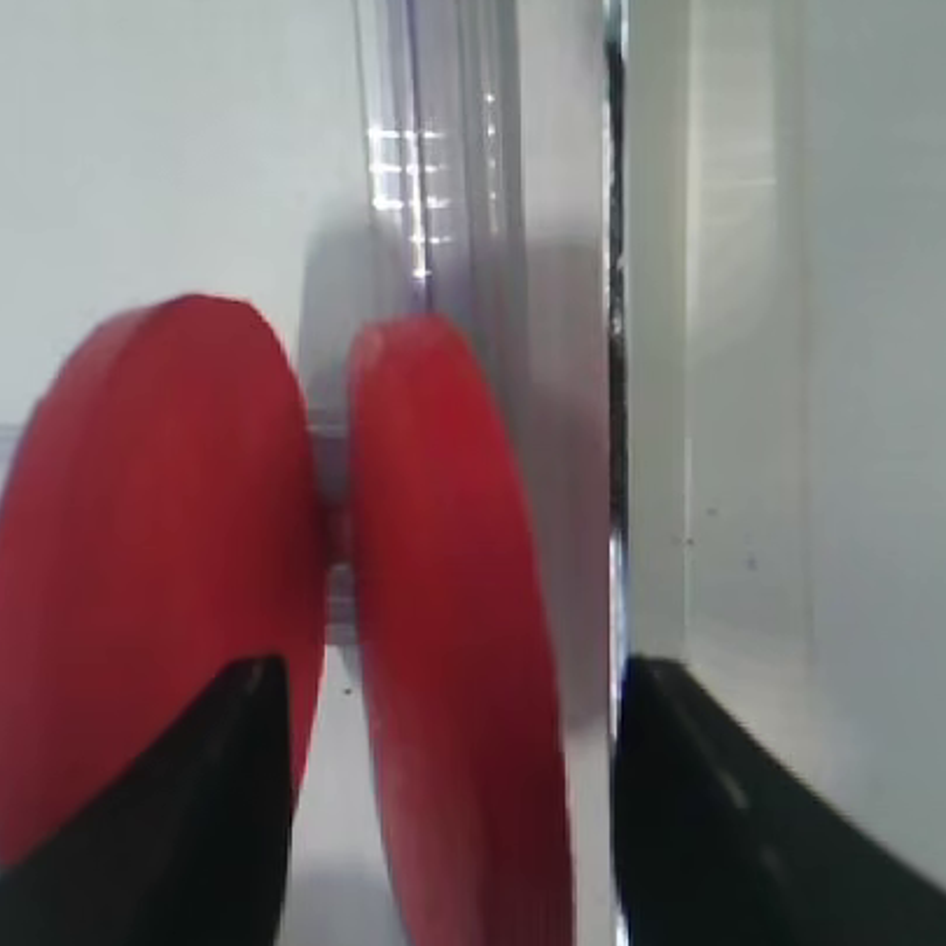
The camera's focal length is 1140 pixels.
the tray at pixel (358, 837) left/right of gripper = left
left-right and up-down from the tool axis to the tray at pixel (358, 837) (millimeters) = 15 left, 67 down
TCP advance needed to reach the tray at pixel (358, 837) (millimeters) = 59
